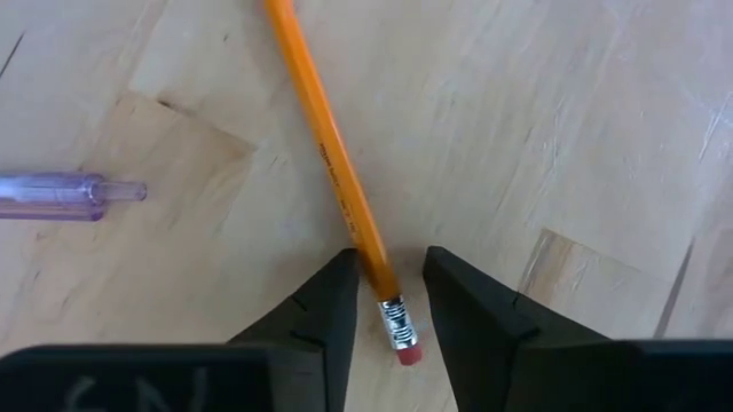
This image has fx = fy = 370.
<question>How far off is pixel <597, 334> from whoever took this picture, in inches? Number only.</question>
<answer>2.4</answer>
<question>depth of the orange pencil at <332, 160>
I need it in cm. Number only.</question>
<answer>10.4</answer>
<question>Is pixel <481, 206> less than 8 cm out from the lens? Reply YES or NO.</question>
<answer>NO</answer>
